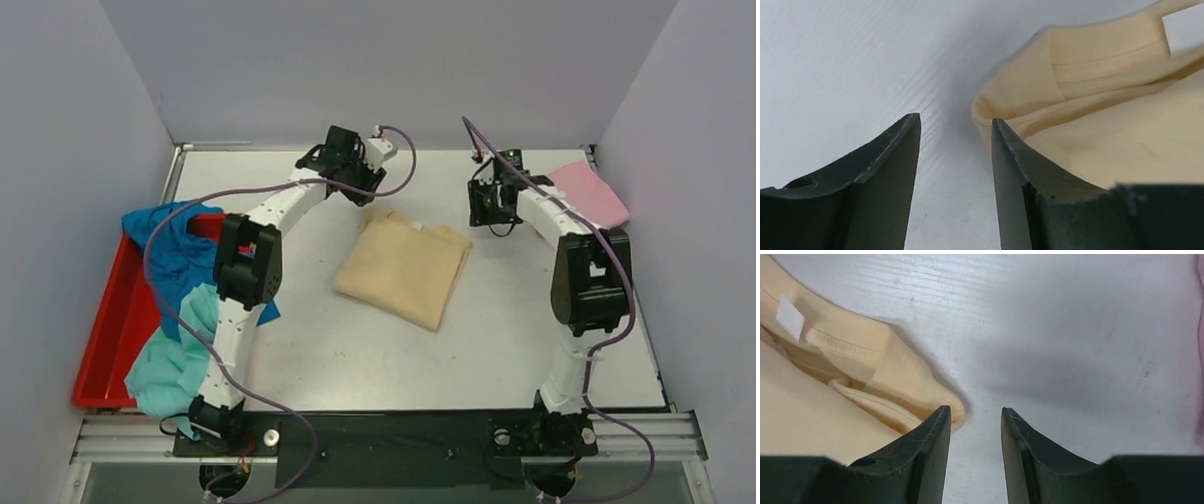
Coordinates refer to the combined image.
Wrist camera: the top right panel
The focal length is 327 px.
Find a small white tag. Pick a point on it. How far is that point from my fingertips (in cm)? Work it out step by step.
Where the fingertips would meet: at (954, 123), depth: about 14.9 cm
Small white tag: at (1190, 27), depth: about 18.4 cm
Forward = object depth - fingertip depth = 18.4 - 14.9 = 3.5 cm
Right of the fingertips: about 13.4 cm
Down from the fingertips: about -5.1 cm
Straight-line distance = sqrt(forward^2 + right^2 + down^2) = sqrt(3.5^2 + 13.4^2 + (-5.1)^2) = 14.8 cm
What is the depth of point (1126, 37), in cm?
19.4
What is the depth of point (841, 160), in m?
0.093
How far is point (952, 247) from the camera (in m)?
0.217
